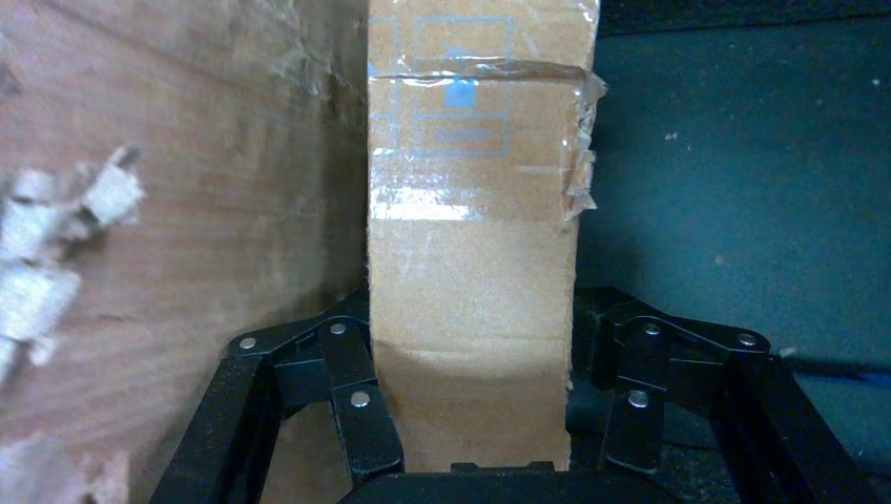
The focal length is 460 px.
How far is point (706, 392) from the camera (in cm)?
11.4
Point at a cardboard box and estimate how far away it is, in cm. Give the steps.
Pixel: (483, 86)
Edges: (369, 235), (576, 235)
Size in the image = 576 - 369 = 207 px
Actual size ≈ 5.2 cm
Distance = focal length · actual size / size in the image = 460 · 5.2 / 207 = 11.6 cm
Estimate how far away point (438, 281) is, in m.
0.116
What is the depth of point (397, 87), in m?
0.111
